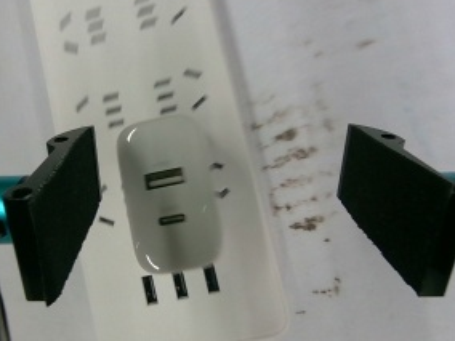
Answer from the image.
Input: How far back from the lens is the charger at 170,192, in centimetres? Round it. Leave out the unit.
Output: 15
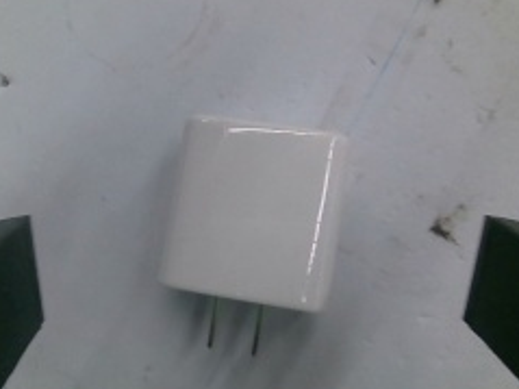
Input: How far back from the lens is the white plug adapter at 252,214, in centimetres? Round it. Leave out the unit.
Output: 12
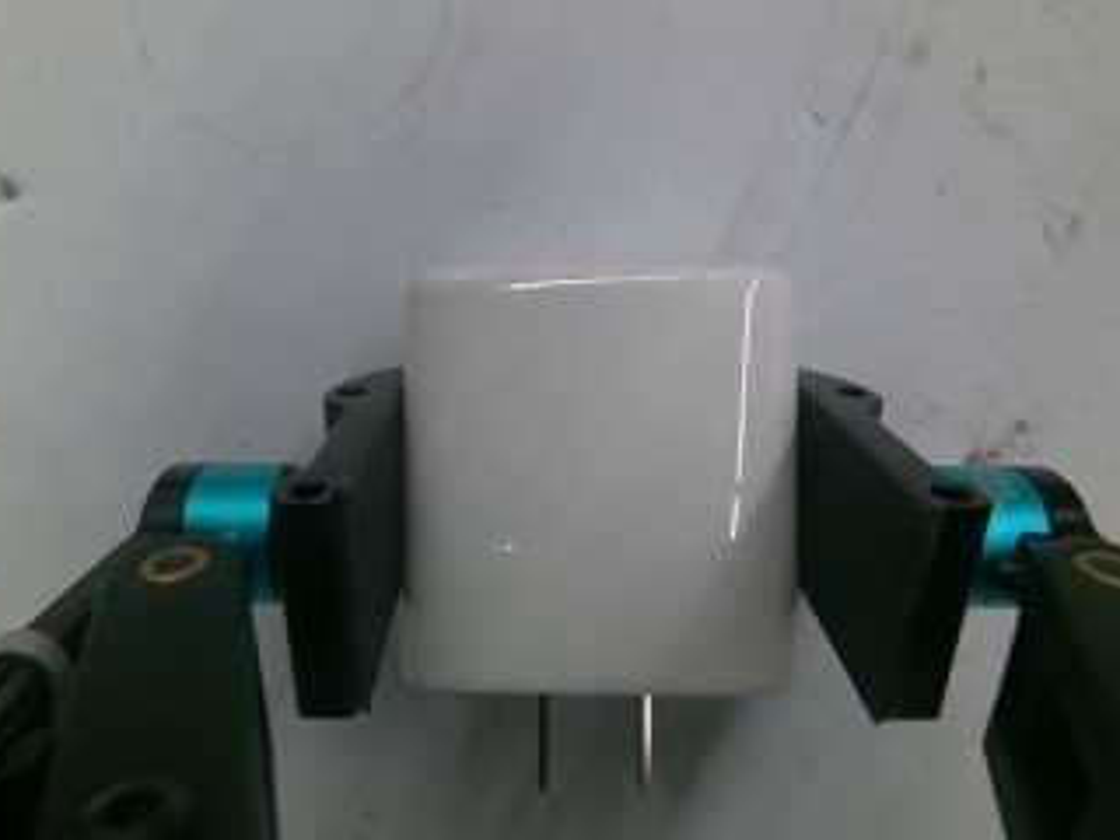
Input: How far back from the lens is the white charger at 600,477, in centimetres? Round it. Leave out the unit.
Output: 8
